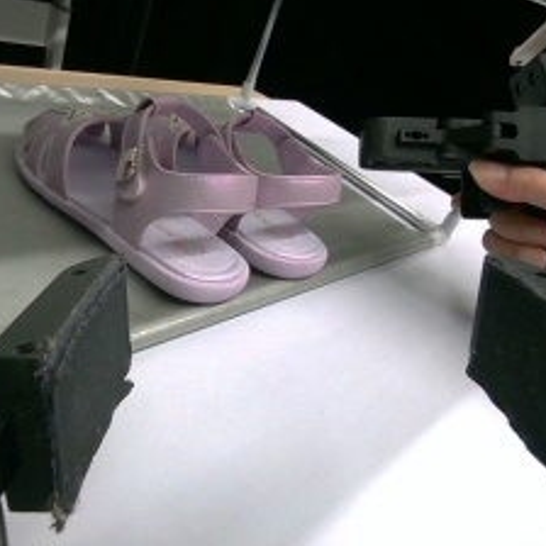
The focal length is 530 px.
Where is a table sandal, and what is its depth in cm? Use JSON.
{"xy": [127, 188], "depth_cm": 24.1}
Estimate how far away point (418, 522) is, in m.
0.204
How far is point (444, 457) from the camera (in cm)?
23.9
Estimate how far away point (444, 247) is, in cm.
43.9
